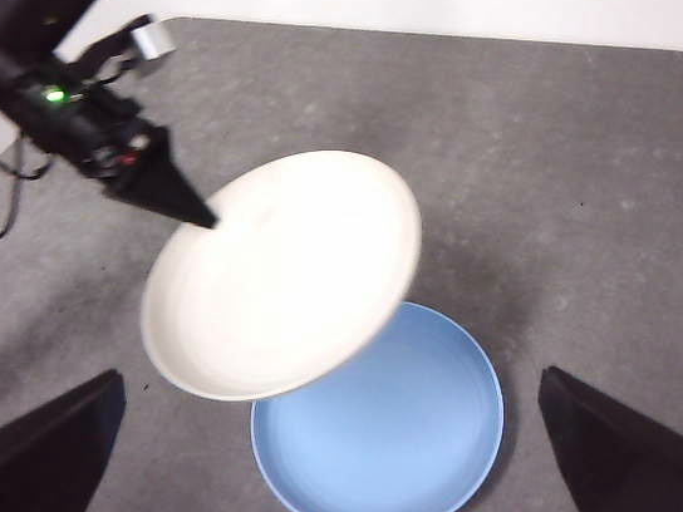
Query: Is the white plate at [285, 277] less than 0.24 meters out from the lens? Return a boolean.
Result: False
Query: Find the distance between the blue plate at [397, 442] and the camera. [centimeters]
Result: The depth is 44.8 centimeters.
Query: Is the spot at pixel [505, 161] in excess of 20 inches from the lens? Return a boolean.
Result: True
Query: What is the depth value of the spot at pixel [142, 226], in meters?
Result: Roughly 0.671 meters from the viewpoint.
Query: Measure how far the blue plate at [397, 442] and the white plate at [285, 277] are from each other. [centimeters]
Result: Estimated: 16.9 centimeters.
